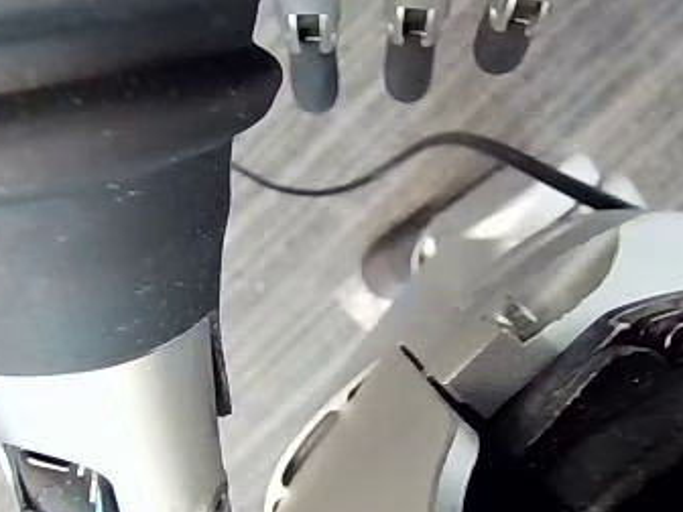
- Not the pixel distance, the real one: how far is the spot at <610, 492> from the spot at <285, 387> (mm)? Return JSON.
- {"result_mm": 627}
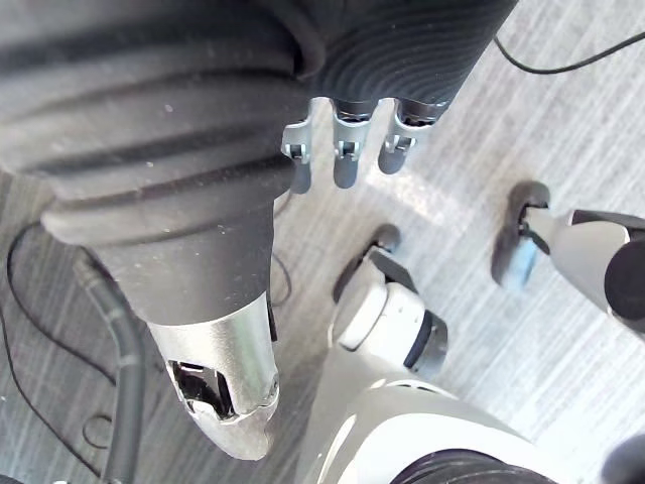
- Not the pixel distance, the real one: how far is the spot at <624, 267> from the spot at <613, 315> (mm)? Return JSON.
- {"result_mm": 51}
